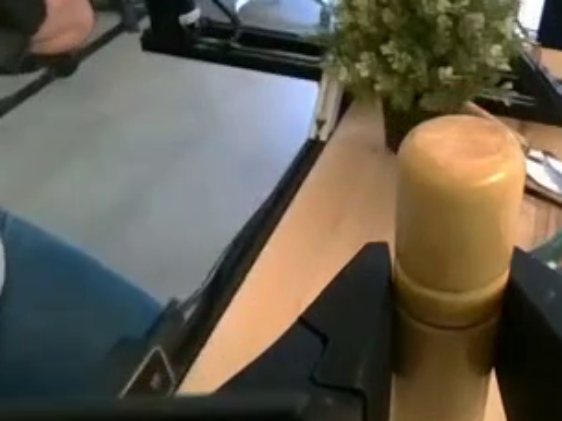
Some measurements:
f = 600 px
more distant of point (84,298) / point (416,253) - point (84,298)
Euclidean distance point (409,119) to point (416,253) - 482 millimetres
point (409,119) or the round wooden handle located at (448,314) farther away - point (409,119)
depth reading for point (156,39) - 767 millimetres
